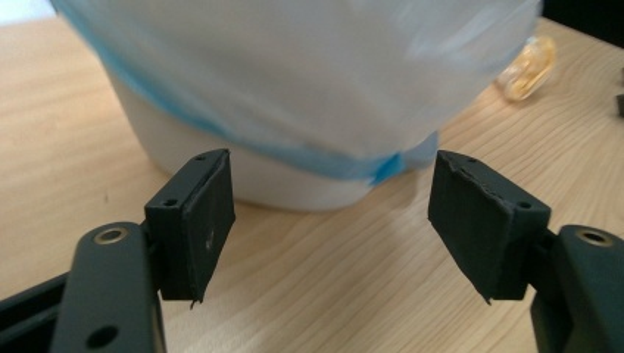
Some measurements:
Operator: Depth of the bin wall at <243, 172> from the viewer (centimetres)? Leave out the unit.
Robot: 17.9
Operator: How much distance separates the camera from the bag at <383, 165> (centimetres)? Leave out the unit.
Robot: 17.2
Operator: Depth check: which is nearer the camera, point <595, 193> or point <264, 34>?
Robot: point <264, 34>
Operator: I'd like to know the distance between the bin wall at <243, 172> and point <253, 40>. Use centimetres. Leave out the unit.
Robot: 9.3
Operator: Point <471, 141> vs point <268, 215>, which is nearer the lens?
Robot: point <268, 215>
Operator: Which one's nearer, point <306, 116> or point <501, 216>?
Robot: point <501, 216>
